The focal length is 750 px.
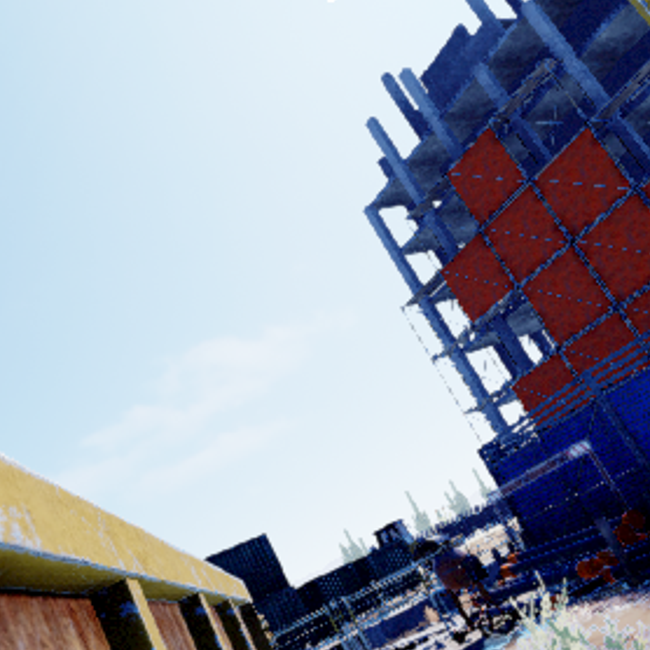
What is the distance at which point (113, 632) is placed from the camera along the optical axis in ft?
3.35

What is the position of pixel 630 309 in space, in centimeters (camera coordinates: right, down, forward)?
(1437, -50, 3856)

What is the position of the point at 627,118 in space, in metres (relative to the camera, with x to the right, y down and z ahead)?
(14.35, -9.80, 39.90)

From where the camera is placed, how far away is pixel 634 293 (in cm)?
3826

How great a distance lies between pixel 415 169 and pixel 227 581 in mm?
50748

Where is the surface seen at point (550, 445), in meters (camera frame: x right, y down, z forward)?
(3.69, 2.08, 13.00)

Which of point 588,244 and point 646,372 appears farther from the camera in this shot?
point 588,244

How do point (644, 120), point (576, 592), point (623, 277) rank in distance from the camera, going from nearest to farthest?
point (576, 592) < point (623, 277) < point (644, 120)

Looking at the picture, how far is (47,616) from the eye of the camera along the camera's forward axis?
0.82 m

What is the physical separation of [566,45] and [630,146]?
6.35 m

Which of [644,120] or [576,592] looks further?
[644,120]

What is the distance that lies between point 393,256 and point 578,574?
42.4 meters

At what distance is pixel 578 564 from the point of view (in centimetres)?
1082

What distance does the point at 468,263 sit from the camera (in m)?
45.3

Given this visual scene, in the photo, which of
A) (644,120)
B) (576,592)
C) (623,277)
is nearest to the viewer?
(576,592)

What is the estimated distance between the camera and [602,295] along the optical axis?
130 ft

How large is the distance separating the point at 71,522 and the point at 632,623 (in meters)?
8.25

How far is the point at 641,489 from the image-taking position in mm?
11409

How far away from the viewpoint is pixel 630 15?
1569 inches

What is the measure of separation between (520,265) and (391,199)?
548 inches

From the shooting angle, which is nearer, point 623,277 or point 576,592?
point 576,592

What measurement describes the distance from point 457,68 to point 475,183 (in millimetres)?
11149

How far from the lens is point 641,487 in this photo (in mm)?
11396
